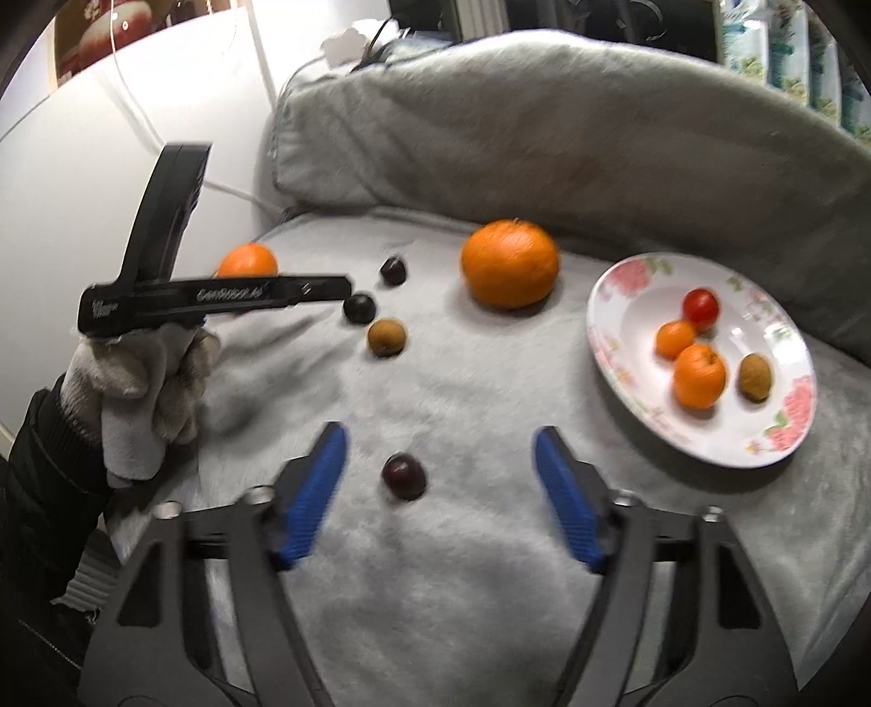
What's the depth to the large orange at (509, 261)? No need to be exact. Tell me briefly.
In camera coordinates, the large orange at (509, 261) has a depth of 21 cm.

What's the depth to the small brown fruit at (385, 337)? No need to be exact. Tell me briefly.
In camera coordinates, the small brown fruit at (385, 337) has a depth of 22 cm.

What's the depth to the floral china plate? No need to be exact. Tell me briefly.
In camera coordinates, the floral china plate has a depth of 21 cm.

